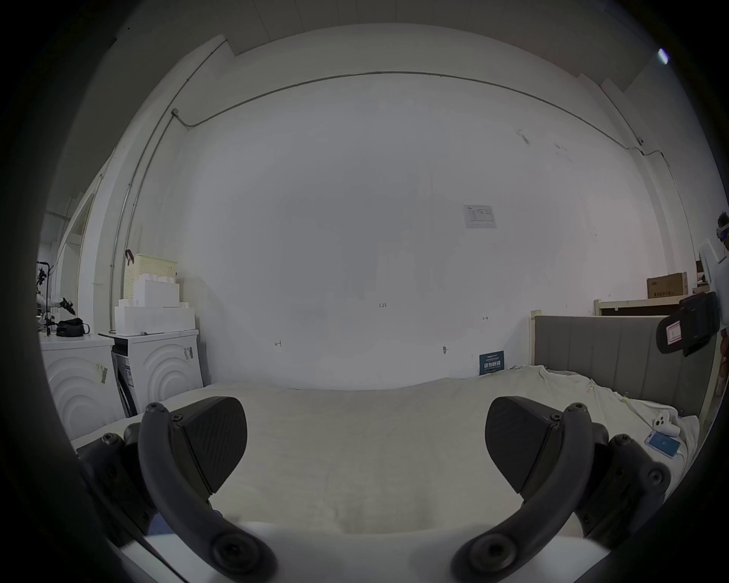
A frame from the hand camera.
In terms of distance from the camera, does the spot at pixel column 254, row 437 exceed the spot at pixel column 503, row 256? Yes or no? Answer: no
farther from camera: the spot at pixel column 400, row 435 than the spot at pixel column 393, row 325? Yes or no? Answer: no
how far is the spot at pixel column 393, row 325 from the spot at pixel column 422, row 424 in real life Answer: approx. 23.6 inches
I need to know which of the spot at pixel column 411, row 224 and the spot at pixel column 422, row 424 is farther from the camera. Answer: the spot at pixel column 411, row 224
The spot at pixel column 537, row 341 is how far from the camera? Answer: approx. 38.6 inches
